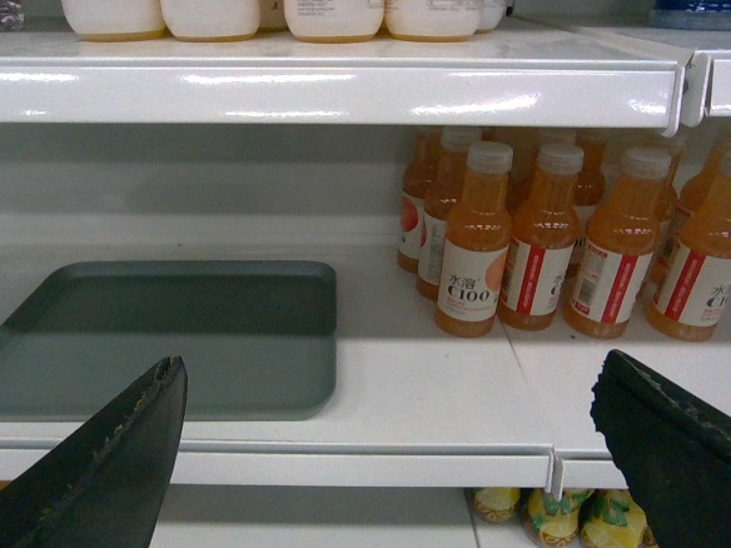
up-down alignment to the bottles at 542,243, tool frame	0.162 meters down
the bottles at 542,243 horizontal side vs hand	Right
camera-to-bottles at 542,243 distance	0.485 meters
